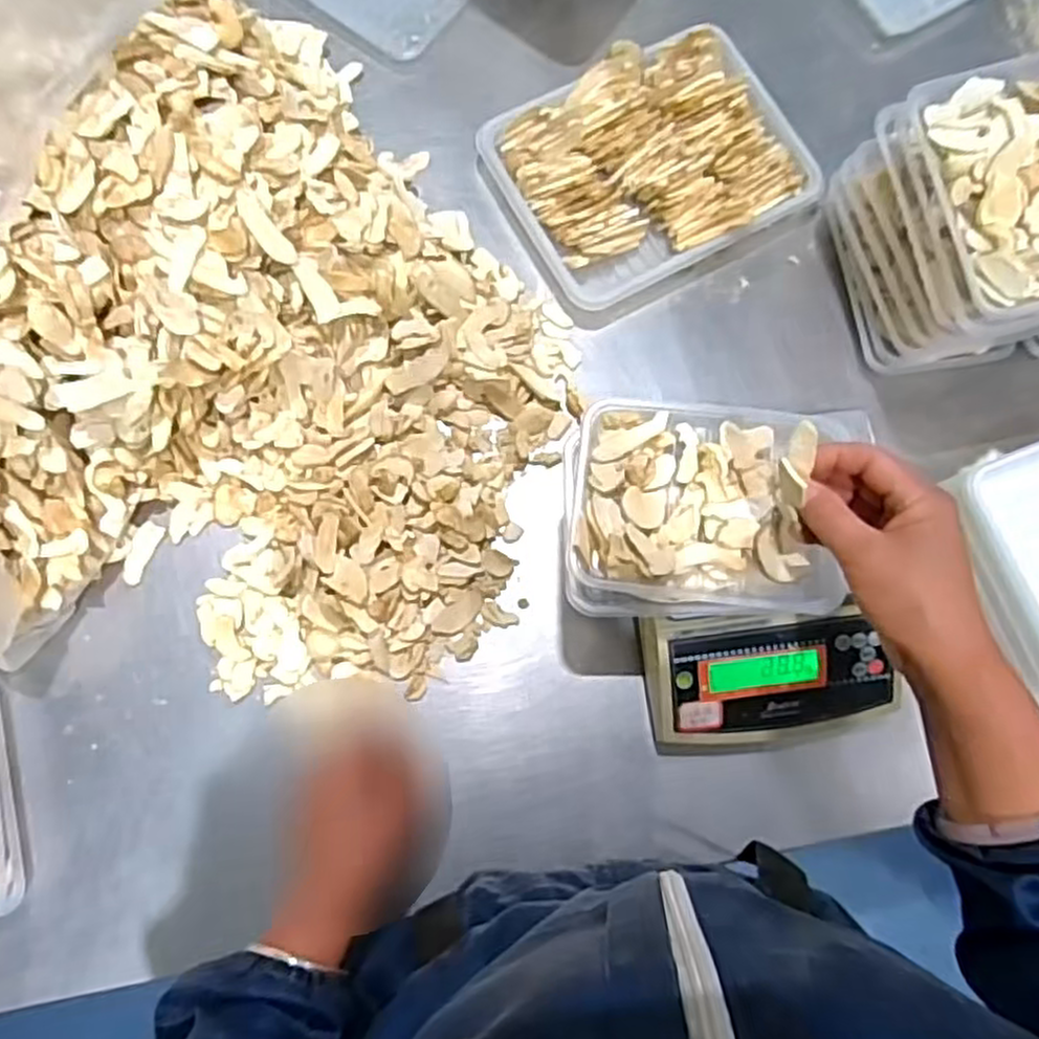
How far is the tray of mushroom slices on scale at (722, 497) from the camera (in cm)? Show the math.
Endpoints: (564, 587), (847, 589)
Actual size ~ 19.3 cm
Apparent size = sqrt((847 - 564)**2 + (589 - 587)**2) = 283 px
Focal length ~ 780 px
Distance = focal length * actual size / apparent size = 780 * 19.3 / 283 = 53.2 cm
